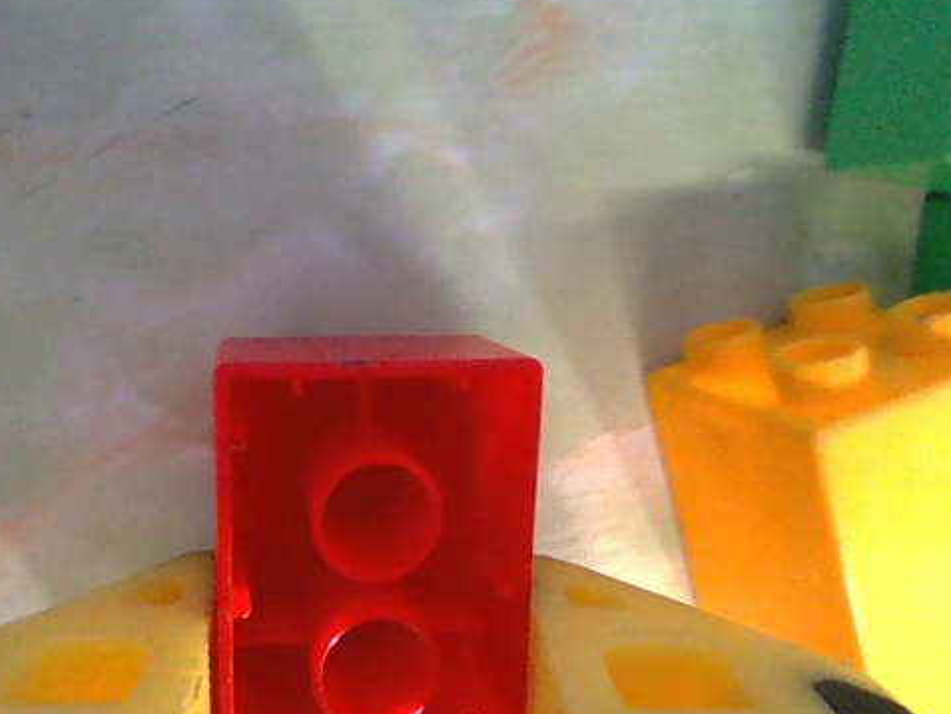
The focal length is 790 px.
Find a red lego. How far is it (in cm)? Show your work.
Location: (381, 455)
Edges: (218, 560), (531, 560)
Size in pixels = 531 - 218 = 313 px
Physical size ~ 3.2 cm
Depth = focal length * physical size / size in pixels = 790 * 3.2 / 313 = 8.1 cm
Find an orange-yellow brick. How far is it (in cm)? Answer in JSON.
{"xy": [832, 435], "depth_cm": 7.5}
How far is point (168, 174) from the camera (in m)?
0.091
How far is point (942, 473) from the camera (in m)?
0.077
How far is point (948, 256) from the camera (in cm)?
10.5
